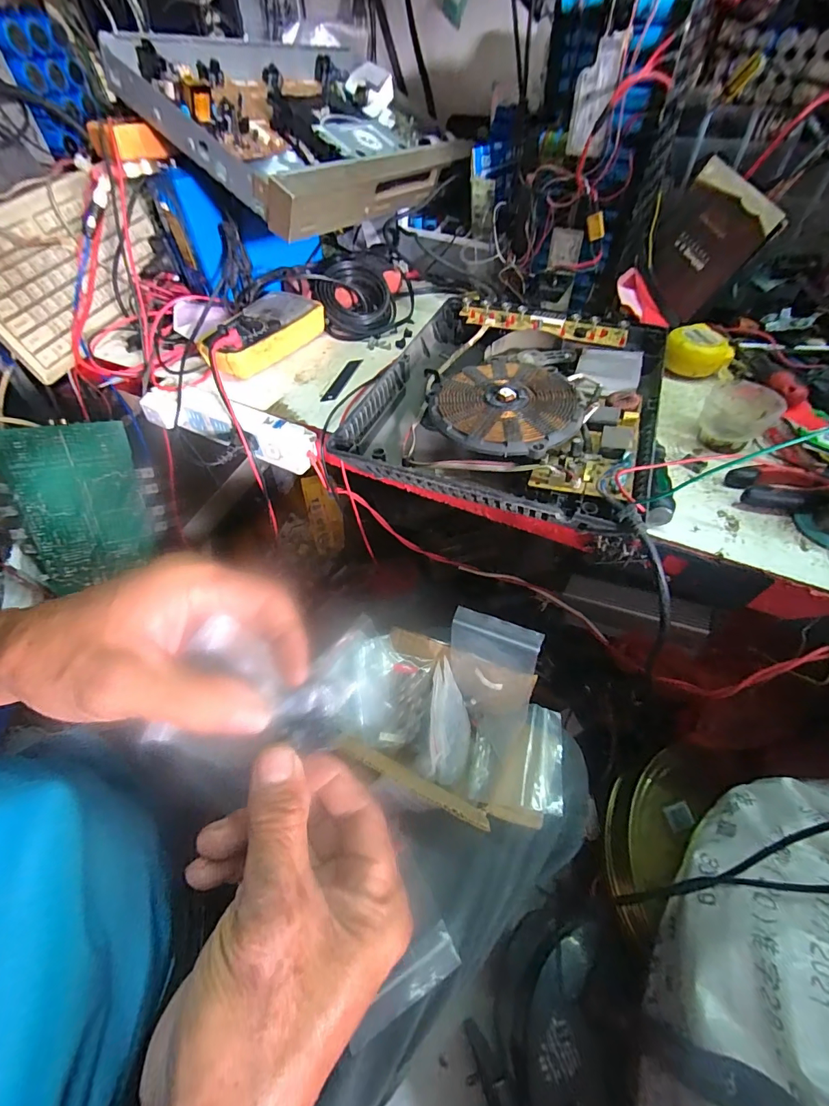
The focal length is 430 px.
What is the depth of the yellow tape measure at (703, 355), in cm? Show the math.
Edge pixels: (664, 351), (734, 351)
Actual size ≈ 8.3 cm
Size in pixels = 734 - 664 = 70 px
Depth = focal length × actual size / size in pixels = 430 × 8.3 / 70 = 51.0 cm
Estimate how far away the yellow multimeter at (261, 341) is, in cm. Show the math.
Edge pixels: (207, 362), (310, 299)
Actual size ≈ 15.9 cm
Size in pixels = √((310 - 207)² + (362 - 299)²) = 121 px
Depth = focal length × actual size / size in pixels = 430 × 15.9 / 121 = 56.5 cm
